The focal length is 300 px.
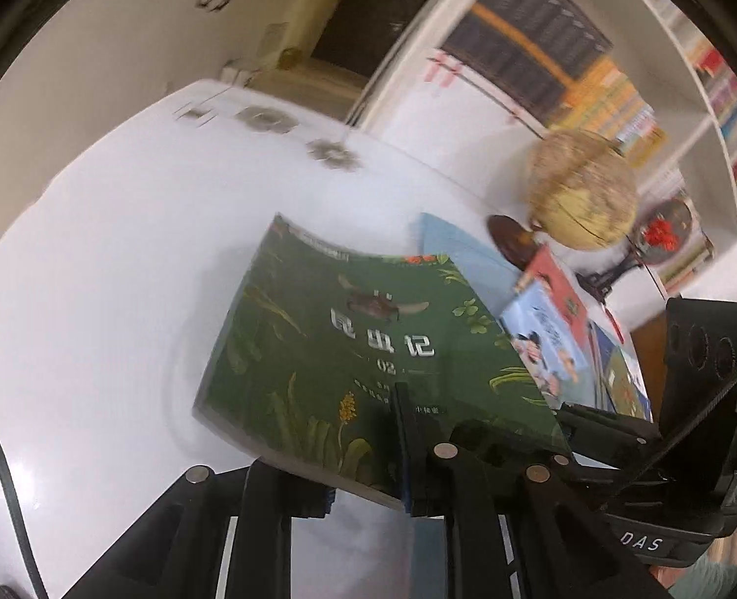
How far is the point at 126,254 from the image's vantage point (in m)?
0.167

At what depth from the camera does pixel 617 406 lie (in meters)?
0.348

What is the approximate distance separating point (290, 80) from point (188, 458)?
3.225 metres

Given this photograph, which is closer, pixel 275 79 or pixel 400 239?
pixel 400 239

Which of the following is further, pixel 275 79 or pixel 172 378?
pixel 275 79

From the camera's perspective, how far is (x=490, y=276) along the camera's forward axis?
0.349 m

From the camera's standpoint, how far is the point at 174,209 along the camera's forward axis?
0.207 meters

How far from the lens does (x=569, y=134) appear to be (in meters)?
0.300

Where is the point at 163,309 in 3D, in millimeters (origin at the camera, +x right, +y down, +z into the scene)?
(-131, 5, 163)

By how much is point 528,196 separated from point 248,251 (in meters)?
0.373

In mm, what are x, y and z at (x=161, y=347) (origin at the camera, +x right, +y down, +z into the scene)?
(-124, 27, 149)

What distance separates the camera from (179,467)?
0.390 ft

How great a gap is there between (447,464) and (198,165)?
315mm

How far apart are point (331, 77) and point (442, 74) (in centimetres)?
348.9

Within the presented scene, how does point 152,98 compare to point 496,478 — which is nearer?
point 496,478

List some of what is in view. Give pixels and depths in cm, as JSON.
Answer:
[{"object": "globe", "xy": [583, 192], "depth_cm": 29.2}]

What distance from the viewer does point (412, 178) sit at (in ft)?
1.391

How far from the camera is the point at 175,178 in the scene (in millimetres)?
225
